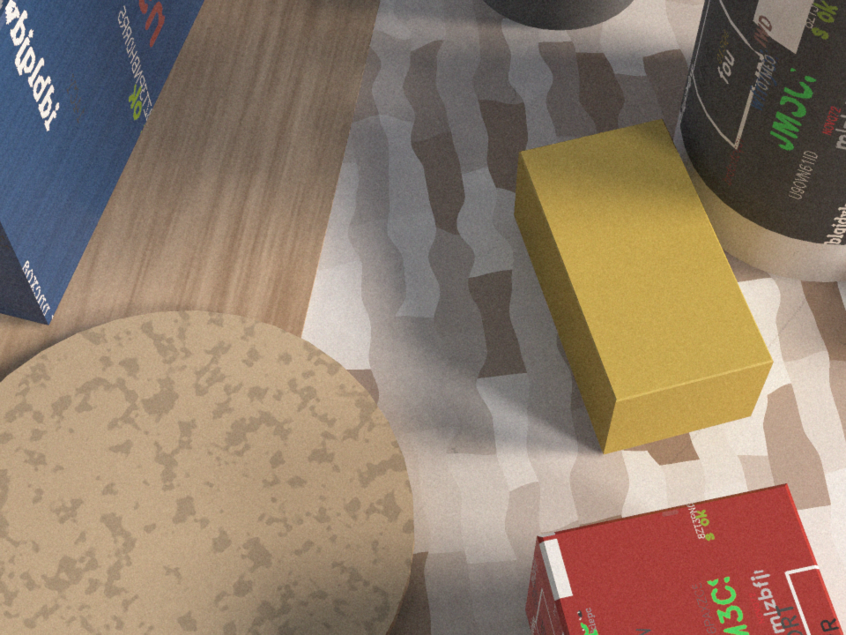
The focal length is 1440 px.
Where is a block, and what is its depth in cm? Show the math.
Position in the image: (638, 287)
Edge pixels: (586, 136), (696, 430)
Apparent span = √((696 - 586)² + (430 - 136)²) = 314 px
True span ≈ 6.6 cm
Distance = focal length · true span / apparent span = 1440 · 6.6 / 314 = 30.3 cm
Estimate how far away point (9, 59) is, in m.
0.264
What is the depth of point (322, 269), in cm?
31.9
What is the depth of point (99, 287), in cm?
31.6
